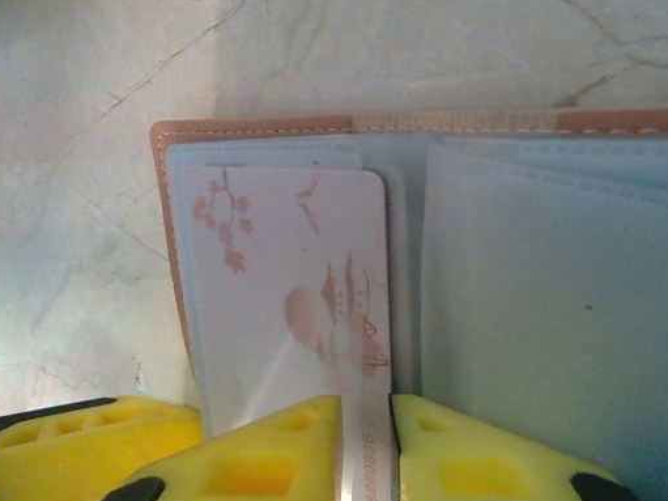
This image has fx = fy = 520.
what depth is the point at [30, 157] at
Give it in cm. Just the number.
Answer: 20.2
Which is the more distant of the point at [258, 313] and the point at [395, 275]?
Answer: point at [258, 313]
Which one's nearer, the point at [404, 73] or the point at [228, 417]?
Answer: point at [404, 73]
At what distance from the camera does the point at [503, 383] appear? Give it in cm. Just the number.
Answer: 7.9
